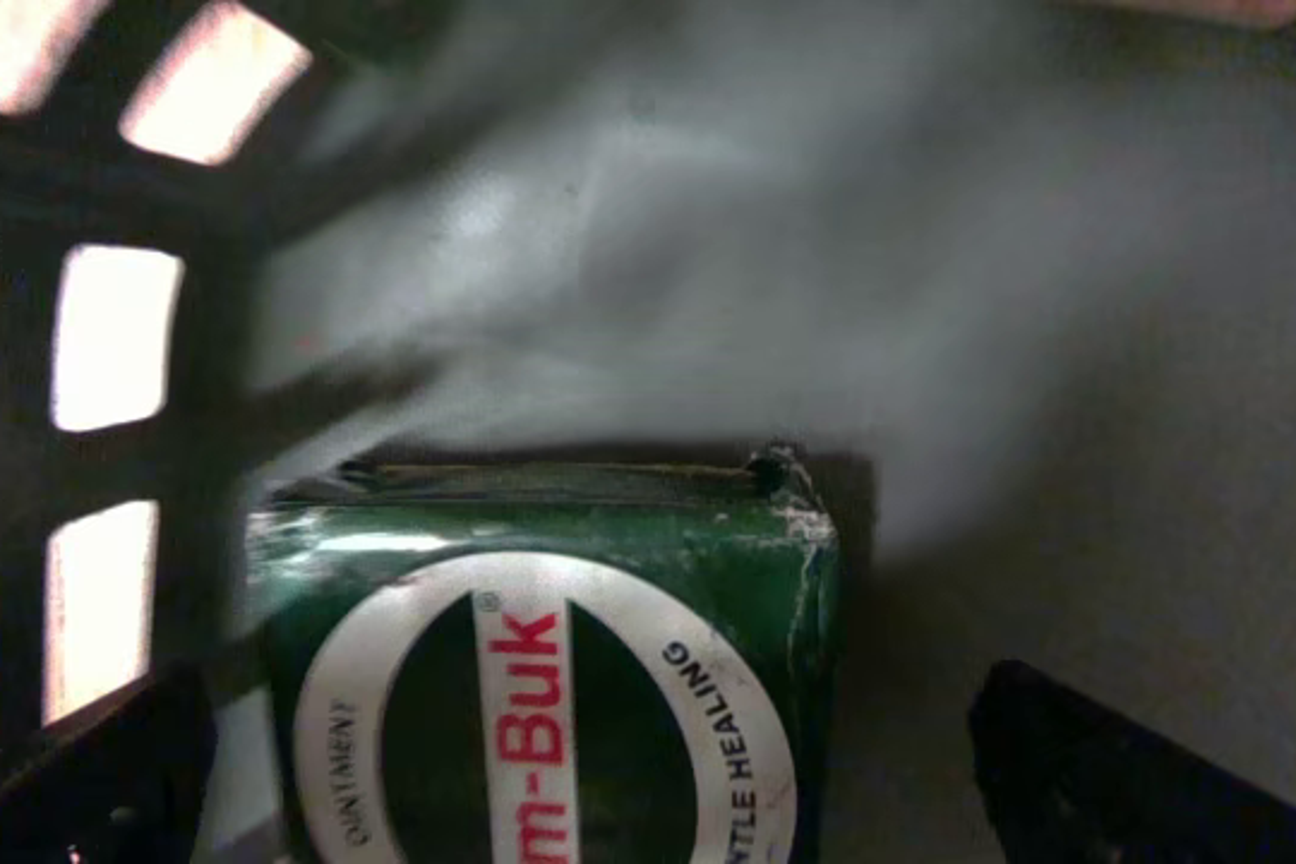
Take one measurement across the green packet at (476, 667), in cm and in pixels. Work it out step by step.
Physical size ≈ 6.0 cm
Endpoints: (270, 676), (831, 654)
Size in the image = √((831 - 270)² + (676 - 654)²) = 561 px
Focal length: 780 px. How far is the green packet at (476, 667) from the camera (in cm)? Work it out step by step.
Depth = focal length × physical size / size in the image = 780 × 6.0 / 561 = 8.3 cm
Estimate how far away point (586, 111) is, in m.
0.092
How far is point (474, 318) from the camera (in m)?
0.100
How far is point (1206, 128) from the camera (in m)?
0.084
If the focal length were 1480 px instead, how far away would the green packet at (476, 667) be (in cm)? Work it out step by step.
Depth = focal length × physical size / size in the image = 1480 × 6.0 / 561 = 15.8 cm
